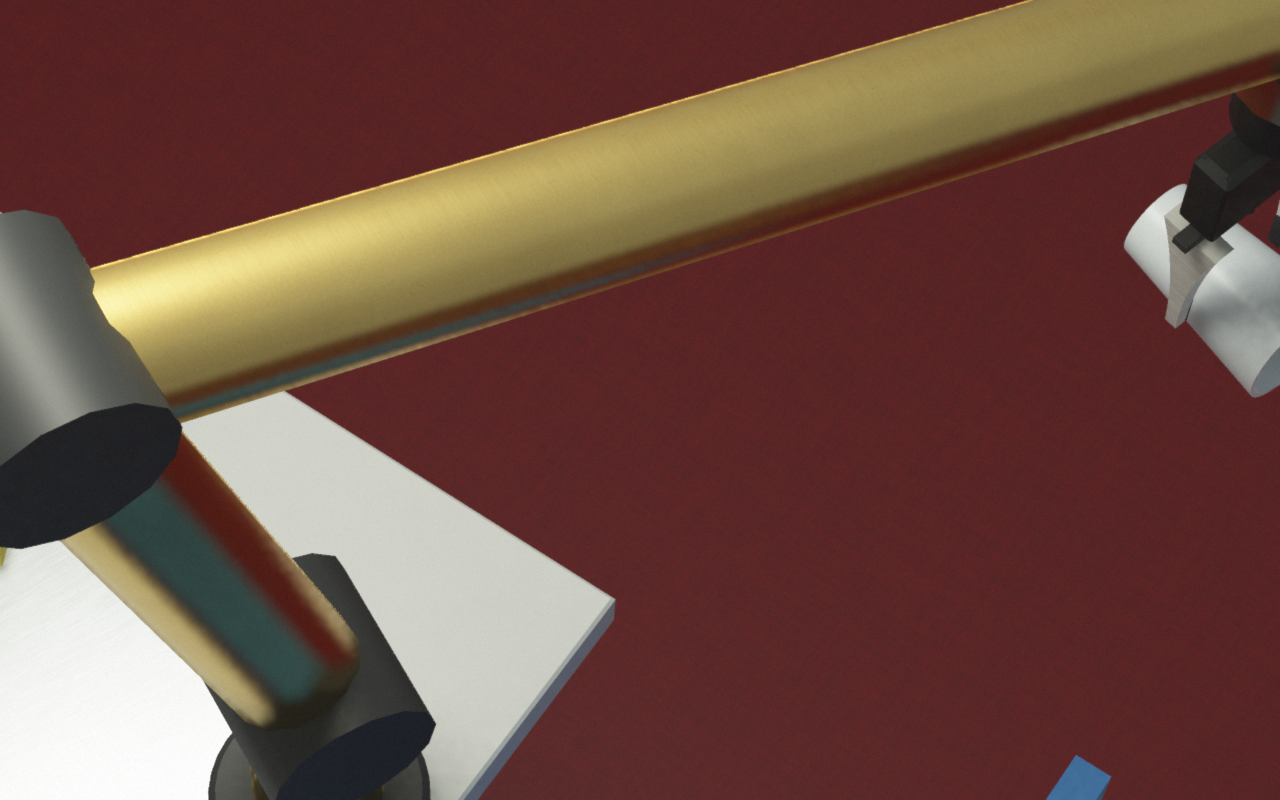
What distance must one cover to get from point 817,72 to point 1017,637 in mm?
1374

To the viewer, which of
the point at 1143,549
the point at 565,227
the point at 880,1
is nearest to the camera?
the point at 565,227

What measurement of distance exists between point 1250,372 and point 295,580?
0.566m

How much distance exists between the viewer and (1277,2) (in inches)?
63.94

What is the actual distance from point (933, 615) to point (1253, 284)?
0.982 meters

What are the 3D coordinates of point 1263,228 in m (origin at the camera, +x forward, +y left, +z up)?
(3.025, -0.520, 0.143)

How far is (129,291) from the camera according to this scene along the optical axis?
1.346m

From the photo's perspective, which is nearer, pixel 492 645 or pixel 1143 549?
pixel 492 645

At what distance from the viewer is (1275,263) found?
1.899m

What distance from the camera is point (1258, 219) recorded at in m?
3.029

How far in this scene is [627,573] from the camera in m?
2.846

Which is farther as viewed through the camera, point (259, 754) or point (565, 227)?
point (259, 754)

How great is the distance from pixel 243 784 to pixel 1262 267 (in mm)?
592

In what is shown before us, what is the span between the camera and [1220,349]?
1904 mm

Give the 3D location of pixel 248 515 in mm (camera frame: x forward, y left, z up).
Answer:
(1524, 165, -49)

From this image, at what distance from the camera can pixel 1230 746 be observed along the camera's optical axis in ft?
9.179

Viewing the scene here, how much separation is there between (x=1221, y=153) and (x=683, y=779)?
3.629ft

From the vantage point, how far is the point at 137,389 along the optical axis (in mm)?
1317

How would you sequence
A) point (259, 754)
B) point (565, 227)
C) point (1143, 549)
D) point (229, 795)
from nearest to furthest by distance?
point (565, 227)
point (259, 754)
point (229, 795)
point (1143, 549)

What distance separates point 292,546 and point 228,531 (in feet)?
1.469

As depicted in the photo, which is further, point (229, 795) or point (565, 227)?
point (229, 795)

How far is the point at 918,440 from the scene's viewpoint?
114.74 inches

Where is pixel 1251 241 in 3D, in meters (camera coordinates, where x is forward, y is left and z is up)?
(1.908, -0.322, 0.083)
